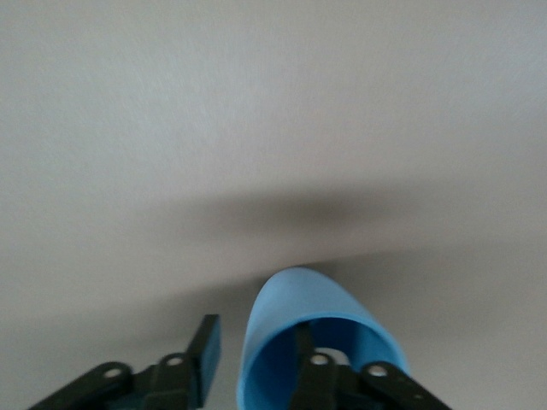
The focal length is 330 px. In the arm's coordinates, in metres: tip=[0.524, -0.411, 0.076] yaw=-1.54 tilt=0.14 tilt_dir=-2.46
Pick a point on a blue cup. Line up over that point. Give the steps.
Blue cup: pixel (299, 295)
Going straight down, the gripper lands at: (255, 333)
Offset right in the picture: about 0.023 m
Offset up in the picture: about 0.017 m
Picture right, in the arm's axes = (cos(yaw), sin(yaw)) = (cos(-1.54), sin(-1.54)) = (0.031, -1.000)
Picture up, in the arm's axes = (-sin(yaw), cos(yaw)) = (1.000, 0.031)
Move = offset right * picture right + offset up * picture up = 0.023 * (0.031, -1.000) + 0.017 * (1.000, 0.031) = (0.018, -0.022) m
Goal = tip + move = (0.524, -0.411) + (0.018, -0.022) = (0.542, -0.433) m
Length of the move = sqrt(0.018^2 + (-0.022)^2) = 0.028 m
Lined up before moving (within 0.02 m)? 0.028 >= 0.02, so no
